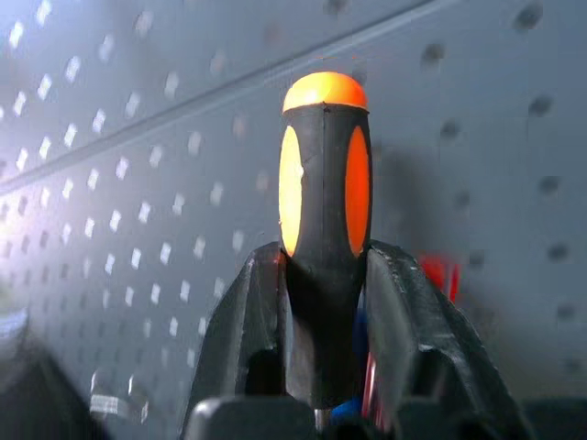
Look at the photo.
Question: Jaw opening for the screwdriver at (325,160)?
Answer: Edge to edge, the screwdriver at (325,160) spans 2.2 centimetres.

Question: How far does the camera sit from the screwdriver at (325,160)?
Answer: From the lens, the screwdriver at (325,160) is about 8.4 centimetres away.

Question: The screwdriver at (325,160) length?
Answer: The real-world length of the screwdriver at (325,160) comes to approximately 8.9 centimetres.

